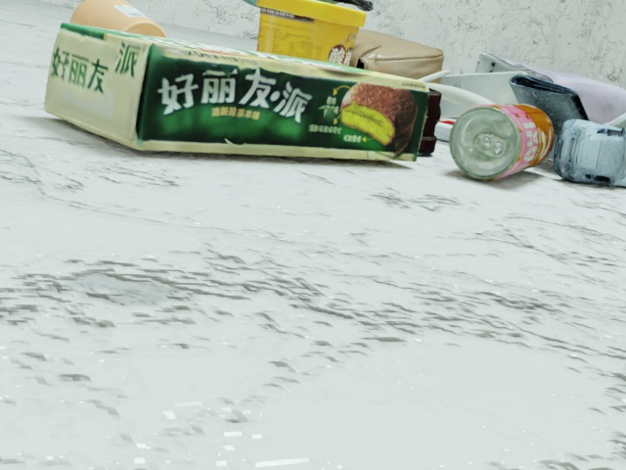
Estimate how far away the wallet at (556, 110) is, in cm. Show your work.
Edge pixels: (509, 79), (558, 145)
Real size ~ 7.9 cm
Apparent size = sqrt((558 - 509)**2 + (145 - 79)**2) = 82 px
Focal length ~ 900 px
Depth = focal length * real size / apparent size = 900 * 7.9 / 82 = 86.7 cm
